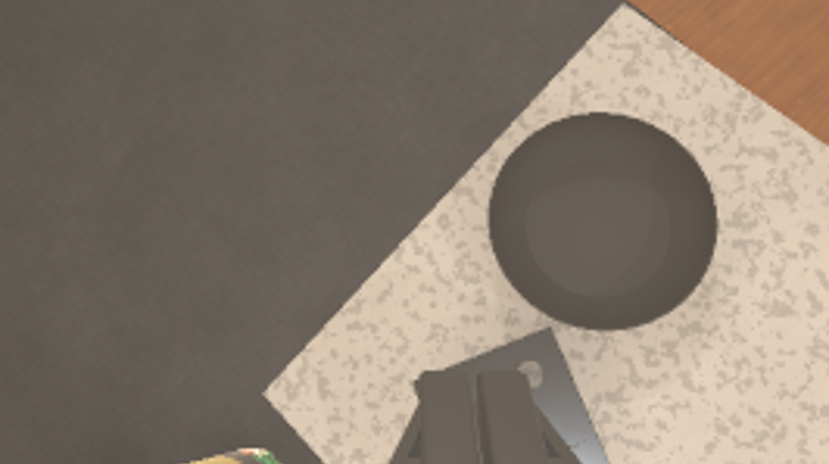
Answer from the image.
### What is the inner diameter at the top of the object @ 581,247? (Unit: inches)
5

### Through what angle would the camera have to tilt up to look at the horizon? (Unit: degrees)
75

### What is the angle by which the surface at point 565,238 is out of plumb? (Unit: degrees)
90

